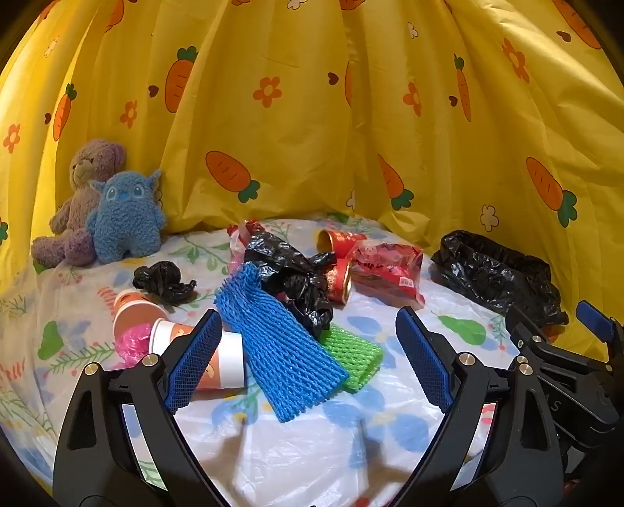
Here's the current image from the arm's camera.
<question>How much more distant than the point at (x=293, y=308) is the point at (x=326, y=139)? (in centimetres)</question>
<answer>about 26.0 centimeters</answer>
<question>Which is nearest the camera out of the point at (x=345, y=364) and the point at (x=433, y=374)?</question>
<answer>the point at (x=433, y=374)</answer>
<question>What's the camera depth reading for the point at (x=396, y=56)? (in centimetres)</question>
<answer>about 40.0 centimeters</answer>
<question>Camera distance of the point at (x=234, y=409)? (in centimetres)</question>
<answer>about 17.0 centimeters</answer>
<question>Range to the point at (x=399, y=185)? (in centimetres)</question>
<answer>about 55.0 centimeters</answer>
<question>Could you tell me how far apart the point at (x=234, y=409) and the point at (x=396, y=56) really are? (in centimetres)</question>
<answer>about 70.0 centimeters</answer>
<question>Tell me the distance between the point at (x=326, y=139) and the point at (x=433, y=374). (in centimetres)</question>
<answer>about 52.9 centimeters</answer>
